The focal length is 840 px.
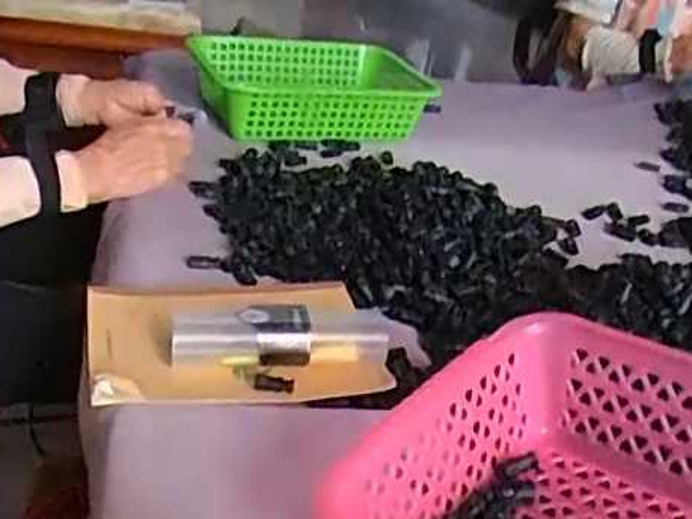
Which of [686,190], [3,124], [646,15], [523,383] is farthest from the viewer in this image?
[646,15]

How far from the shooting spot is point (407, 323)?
704mm

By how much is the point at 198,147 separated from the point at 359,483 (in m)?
0.593

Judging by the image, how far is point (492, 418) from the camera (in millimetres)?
494

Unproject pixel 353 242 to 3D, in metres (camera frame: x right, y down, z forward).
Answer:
(0.007, -0.016, 0.773)

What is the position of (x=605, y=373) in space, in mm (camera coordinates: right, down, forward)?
(154, 67, 500)

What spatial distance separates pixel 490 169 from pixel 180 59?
0.551 m

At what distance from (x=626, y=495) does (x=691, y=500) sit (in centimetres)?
3.4

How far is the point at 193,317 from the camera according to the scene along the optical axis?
58.8 centimetres

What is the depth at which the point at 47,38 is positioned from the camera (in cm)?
173.0

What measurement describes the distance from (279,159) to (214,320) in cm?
40.9

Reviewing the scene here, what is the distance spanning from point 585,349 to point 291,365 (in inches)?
7.93

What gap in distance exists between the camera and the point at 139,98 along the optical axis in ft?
3.213

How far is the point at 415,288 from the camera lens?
71.7 cm

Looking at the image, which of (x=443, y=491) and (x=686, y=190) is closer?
(x=443, y=491)

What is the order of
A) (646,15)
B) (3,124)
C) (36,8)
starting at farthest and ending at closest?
1. (36,8)
2. (646,15)
3. (3,124)

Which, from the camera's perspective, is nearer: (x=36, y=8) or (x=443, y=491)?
(x=443, y=491)

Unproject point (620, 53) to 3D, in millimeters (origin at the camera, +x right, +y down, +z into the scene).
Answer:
(453, -340, 1397)

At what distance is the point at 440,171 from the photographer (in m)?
0.880

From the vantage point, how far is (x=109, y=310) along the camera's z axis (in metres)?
0.629

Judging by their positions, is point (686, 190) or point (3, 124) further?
point (686, 190)

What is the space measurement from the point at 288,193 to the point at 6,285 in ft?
0.963

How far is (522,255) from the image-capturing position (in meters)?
0.823
